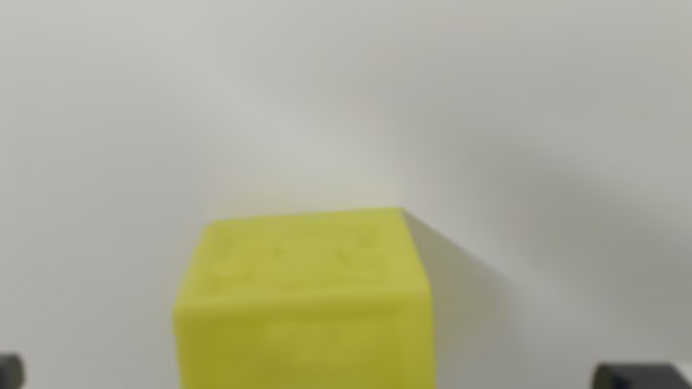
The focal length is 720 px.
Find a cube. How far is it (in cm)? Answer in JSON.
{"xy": [304, 311], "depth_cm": 14.3}
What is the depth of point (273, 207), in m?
0.193
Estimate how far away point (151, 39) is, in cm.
18.1
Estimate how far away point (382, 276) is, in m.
0.150
